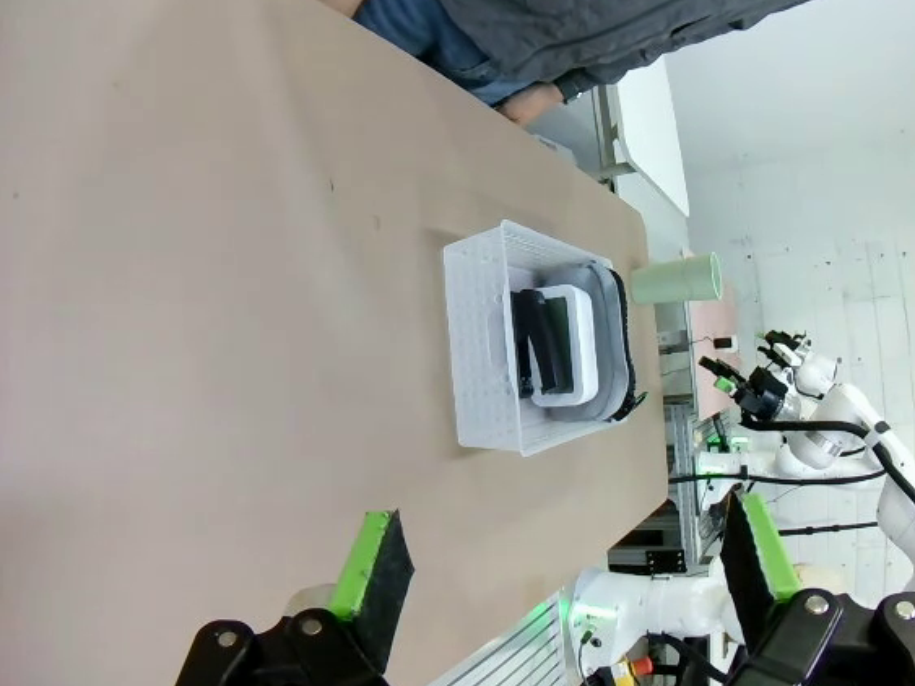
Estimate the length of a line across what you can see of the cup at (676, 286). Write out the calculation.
Actual span ≈ 7.3 cm
Endpoints: (673, 261), (678, 301)
Span in pixels = sqrt((678 - 673)^2 + (301 - 261)^2) = 40 px
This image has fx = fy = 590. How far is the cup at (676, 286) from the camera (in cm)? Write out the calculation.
Distance = focal length * actual span / span in pixels = 590 * 7.3 / 40 = 107.7 cm
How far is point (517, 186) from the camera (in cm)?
71.7
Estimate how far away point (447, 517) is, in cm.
52.4
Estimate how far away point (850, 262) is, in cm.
295.8
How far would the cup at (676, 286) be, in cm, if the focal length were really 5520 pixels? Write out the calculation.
Distance = focal length * actual span / span in pixels = 5520 * 7.3 / 40 = 1007.4 cm
